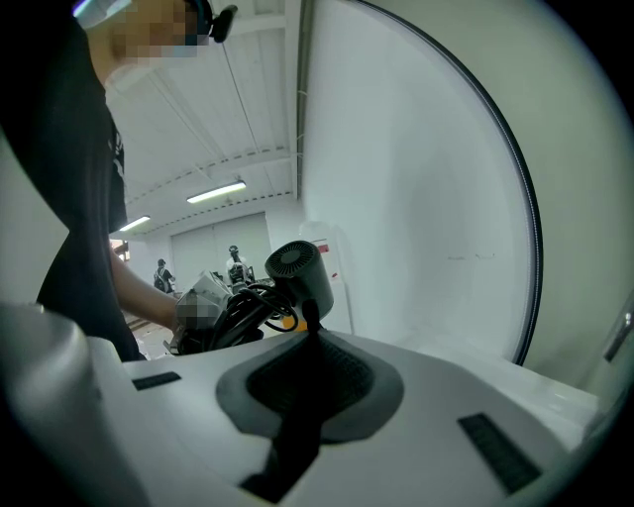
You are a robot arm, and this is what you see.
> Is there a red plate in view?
no
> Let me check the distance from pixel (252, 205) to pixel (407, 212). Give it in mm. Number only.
4205
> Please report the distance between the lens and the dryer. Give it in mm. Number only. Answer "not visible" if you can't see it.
160
